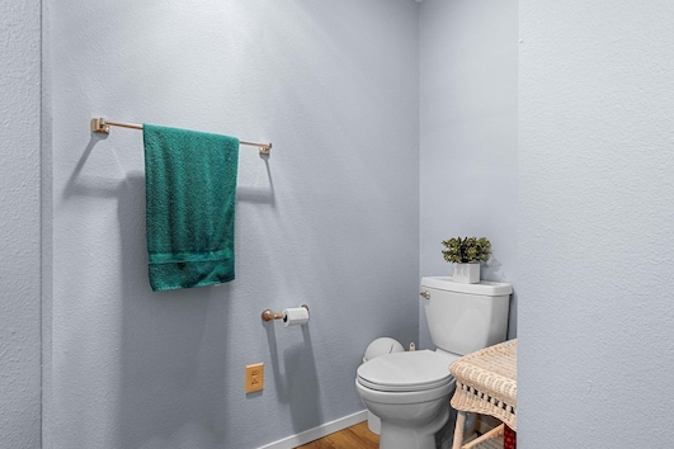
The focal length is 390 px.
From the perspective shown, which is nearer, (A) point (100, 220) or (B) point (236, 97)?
(A) point (100, 220)

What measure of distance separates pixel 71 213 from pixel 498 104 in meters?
1.80

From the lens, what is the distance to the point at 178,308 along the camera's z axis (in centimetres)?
156

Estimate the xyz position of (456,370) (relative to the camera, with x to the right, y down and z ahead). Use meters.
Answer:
(0.42, 0.51, 1.32)

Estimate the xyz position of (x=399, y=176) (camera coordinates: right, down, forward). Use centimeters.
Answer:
(36, -27, 220)

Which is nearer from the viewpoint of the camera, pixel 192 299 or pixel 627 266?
pixel 627 266

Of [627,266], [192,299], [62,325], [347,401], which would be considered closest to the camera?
[627,266]

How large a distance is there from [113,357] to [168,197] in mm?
598

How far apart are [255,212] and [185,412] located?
85cm

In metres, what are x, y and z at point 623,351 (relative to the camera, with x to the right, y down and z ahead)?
(0.57, 0.26, 0.74)

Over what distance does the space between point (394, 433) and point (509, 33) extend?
1.82 meters

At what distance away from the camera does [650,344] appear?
0.70 meters

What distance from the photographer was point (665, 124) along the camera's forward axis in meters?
0.69

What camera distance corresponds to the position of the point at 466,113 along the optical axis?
199cm

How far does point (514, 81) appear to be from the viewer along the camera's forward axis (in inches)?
68.7

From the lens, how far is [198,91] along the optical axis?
1.60m

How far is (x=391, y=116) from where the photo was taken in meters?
2.18

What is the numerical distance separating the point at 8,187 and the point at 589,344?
1083mm

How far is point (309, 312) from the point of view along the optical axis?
1852 mm

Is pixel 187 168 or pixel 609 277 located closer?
pixel 609 277

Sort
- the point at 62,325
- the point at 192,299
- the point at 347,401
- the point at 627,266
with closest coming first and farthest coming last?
the point at 627,266 < the point at 62,325 < the point at 192,299 < the point at 347,401

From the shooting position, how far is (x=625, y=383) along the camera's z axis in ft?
2.41

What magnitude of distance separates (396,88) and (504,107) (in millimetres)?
640
